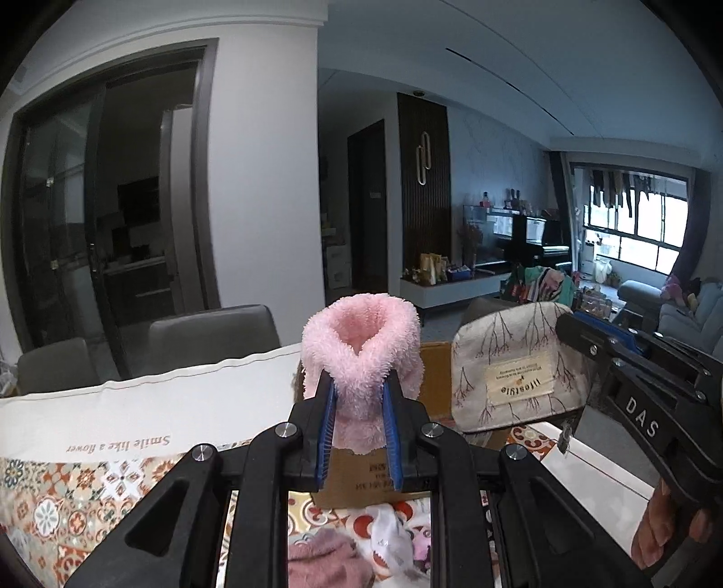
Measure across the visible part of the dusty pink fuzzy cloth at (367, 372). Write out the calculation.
Physical span ≈ 5.8 cm
Opposite edges: (304, 378), (423, 368)
Span in the image = √((423 - 304)² + (378 - 368)²) = 119 px
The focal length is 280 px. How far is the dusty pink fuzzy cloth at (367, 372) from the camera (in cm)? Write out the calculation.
Depth = focal length × physical span / span in the image = 280 × 5.8 / 119 = 13.6 cm
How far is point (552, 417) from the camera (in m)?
0.13
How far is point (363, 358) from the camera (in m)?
0.12
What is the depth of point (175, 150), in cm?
111.6
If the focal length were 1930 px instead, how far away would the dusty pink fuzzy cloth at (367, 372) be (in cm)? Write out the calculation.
Depth = focal length × physical span / span in the image = 1930 × 5.8 / 119 = 94.1 cm
